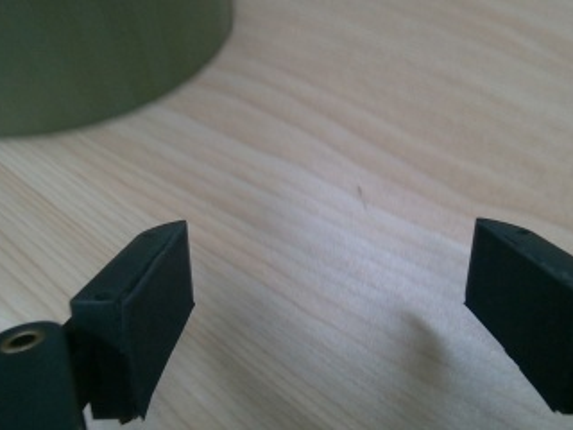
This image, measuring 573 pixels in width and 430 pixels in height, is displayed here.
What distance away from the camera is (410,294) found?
117mm

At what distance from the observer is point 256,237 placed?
0.416 feet

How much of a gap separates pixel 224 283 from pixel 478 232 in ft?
0.236

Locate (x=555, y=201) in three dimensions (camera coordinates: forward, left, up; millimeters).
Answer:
(136, -96, 5)

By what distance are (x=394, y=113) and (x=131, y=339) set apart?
0.433 ft

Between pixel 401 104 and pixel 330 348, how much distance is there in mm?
104

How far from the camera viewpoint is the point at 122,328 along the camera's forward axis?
61 millimetres

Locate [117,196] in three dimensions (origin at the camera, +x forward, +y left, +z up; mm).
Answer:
(135, 58, 6)

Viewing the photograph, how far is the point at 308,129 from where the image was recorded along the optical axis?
152 millimetres

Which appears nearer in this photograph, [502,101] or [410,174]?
[410,174]

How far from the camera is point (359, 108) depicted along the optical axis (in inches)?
6.25

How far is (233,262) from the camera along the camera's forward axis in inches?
4.81

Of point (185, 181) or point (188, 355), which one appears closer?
point (188, 355)

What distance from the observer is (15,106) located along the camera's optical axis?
0.133 metres

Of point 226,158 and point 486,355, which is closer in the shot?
point 486,355

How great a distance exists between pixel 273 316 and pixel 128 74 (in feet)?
0.327

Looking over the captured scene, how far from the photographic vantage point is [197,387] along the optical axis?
0.338 feet
